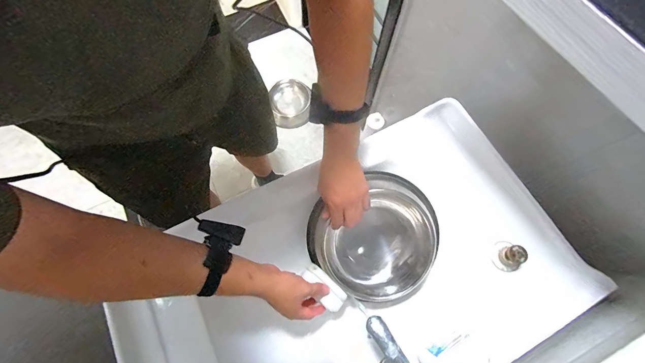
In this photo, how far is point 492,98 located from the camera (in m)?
0.729

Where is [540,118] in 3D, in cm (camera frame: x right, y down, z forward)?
(45.5, -13.1, 62.0)

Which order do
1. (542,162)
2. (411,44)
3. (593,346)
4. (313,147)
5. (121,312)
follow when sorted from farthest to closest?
1. (313,147)
2. (411,44)
3. (542,162)
4. (121,312)
5. (593,346)

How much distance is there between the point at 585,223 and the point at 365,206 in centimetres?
48.6

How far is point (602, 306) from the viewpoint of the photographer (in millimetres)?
489

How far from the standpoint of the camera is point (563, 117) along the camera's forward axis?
572 millimetres

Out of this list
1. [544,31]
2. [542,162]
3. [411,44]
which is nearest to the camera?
[544,31]

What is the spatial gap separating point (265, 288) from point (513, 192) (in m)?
0.519

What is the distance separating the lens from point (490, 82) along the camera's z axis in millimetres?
706

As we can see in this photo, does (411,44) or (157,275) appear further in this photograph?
(411,44)

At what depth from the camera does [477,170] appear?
638 millimetres

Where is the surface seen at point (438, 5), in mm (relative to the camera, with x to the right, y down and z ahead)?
(280, -427, 720)

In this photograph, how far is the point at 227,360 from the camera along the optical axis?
53.4 cm

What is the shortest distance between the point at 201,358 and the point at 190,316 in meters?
0.073

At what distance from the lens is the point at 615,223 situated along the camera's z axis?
559 mm

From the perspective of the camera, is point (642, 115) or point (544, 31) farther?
point (544, 31)

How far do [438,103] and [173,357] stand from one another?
28.34 inches

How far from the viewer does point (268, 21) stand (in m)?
1.736

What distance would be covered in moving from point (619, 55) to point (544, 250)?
0.409m

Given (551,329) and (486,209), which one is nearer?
(551,329)

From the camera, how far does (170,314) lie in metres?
0.530

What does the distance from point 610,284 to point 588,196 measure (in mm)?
174

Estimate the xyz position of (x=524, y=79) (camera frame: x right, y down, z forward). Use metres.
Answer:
(0.414, -0.209, 0.608)
